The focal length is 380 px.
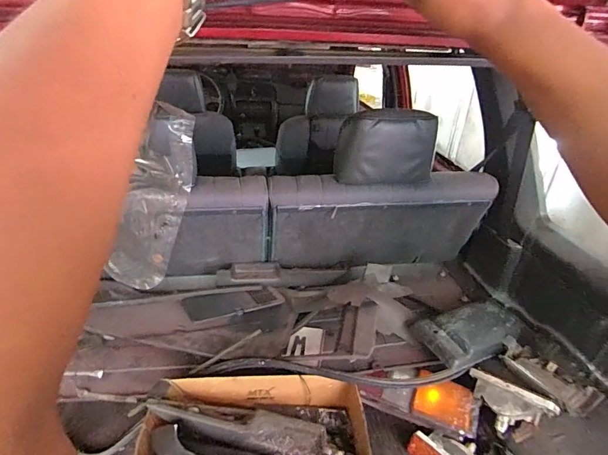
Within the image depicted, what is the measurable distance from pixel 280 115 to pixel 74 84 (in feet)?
9.171

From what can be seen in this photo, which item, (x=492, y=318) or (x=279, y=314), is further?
(x=279, y=314)

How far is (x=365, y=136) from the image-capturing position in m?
0.918

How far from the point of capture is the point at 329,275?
1.180 meters

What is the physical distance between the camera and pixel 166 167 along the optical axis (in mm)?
842

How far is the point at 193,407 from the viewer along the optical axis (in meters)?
0.744

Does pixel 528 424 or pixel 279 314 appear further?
pixel 279 314

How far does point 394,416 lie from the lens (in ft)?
2.792

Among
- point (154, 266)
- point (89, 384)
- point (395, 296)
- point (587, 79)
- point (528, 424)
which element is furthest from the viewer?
point (395, 296)

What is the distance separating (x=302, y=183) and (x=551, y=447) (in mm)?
774

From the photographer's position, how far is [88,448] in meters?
0.779

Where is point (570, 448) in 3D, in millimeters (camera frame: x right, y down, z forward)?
(518, 429, 736)

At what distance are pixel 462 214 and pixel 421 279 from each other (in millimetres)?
275

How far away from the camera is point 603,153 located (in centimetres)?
28.0

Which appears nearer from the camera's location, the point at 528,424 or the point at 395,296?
the point at 528,424

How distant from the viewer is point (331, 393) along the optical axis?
2.711 ft

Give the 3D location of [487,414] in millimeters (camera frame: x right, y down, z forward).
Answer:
(416, 423, 858)

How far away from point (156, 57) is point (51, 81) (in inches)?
2.27

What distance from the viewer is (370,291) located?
3.362 ft

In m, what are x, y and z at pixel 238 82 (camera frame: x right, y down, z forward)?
(-0.461, -1.024, 2.674)

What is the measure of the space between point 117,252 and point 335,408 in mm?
634

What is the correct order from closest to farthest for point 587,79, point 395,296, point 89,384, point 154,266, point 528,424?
1. point 587,79
2. point 528,424
3. point 89,384
4. point 154,266
5. point 395,296

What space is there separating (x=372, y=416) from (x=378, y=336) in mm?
199
